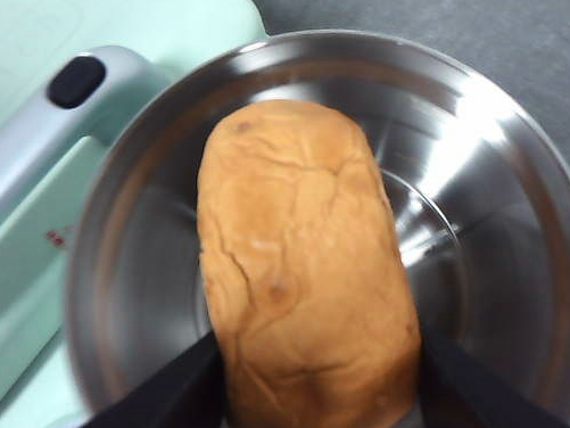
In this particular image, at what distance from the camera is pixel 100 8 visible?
9.40 inches

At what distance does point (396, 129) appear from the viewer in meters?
0.173

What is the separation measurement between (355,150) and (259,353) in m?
0.051

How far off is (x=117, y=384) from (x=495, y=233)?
12.5 centimetres

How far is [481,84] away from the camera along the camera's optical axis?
150 millimetres

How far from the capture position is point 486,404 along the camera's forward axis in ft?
0.268

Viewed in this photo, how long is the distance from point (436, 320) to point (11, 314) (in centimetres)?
16.4

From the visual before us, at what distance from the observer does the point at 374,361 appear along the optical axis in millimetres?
100

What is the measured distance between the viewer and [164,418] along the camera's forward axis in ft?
0.274

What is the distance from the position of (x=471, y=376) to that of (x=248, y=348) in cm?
4.2

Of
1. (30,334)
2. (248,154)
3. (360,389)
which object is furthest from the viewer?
(30,334)

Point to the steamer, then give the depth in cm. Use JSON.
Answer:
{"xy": [515, 277], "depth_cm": 15.7}

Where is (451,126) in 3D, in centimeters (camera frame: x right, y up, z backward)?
(5.3, 2.8, -16.2)

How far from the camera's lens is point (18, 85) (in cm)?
23.3

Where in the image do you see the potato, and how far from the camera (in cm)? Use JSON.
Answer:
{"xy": [306, 277], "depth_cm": 10.5}

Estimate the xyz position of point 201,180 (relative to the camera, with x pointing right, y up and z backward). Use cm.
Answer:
(-2.0, 0.8, -12.4)

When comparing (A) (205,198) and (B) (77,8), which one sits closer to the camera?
(A) (205,198)

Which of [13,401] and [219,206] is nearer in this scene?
[219,206]

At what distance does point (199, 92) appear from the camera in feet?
0.545
